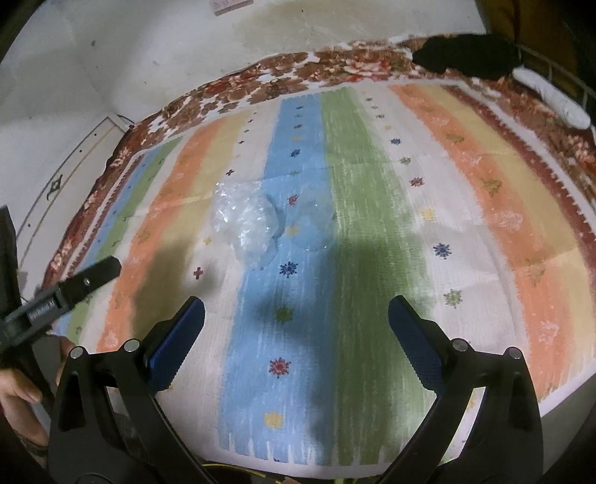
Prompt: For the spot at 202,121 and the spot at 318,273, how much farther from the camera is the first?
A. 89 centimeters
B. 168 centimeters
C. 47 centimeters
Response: C

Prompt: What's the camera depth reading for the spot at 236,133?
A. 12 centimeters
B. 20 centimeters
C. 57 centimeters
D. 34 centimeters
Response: C

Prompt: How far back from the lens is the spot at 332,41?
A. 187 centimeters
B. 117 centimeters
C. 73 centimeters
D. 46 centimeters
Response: C

